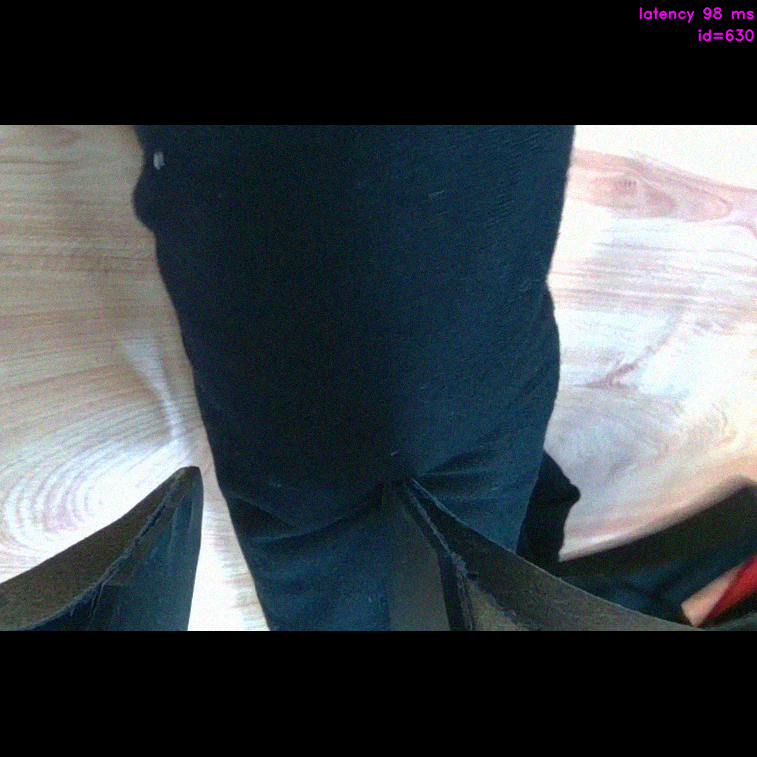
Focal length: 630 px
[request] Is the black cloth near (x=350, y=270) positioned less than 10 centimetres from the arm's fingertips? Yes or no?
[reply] Yes.
